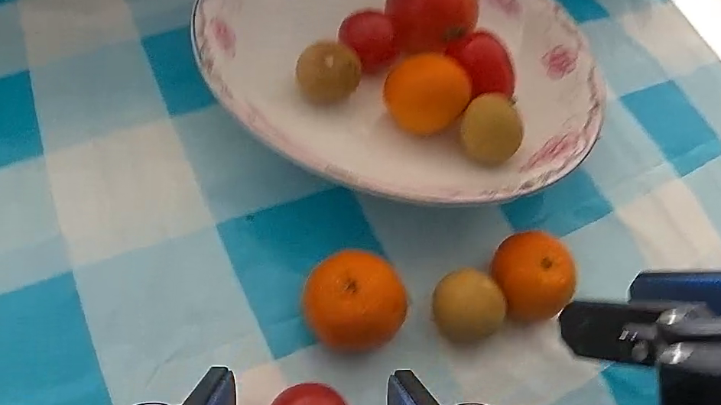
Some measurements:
> How much jaw opening does the small orange fruit seen at (352, 302) require? Tell me briefly.
Maybe 3.3 centimetres.
> Guess how far the cloth seen at (0, 202) is from the lens. Tell me briefly.
19.8 centimetres.
